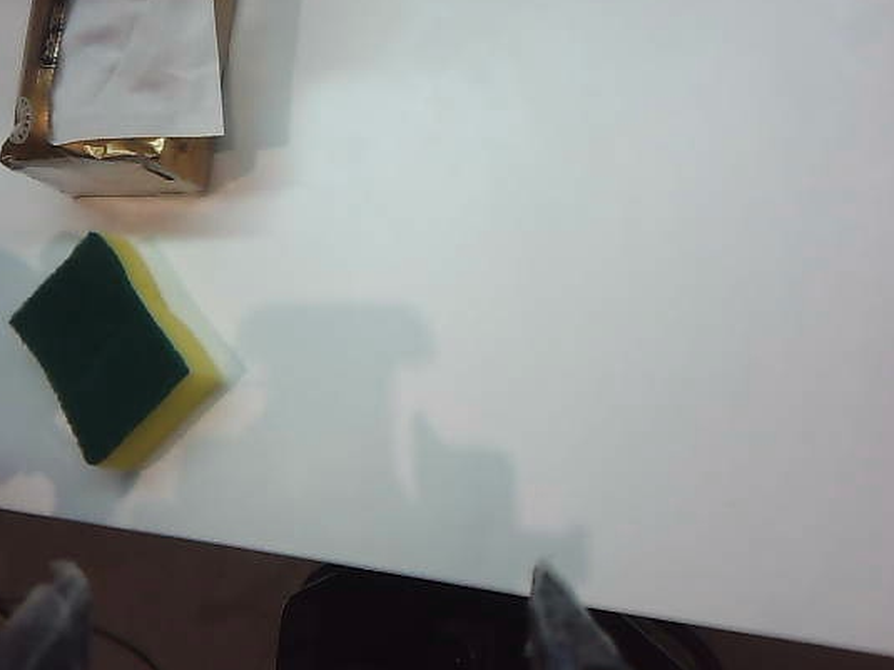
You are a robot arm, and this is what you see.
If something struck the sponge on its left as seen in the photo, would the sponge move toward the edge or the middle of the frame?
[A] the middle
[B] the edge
A
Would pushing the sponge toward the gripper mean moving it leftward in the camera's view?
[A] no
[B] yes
A
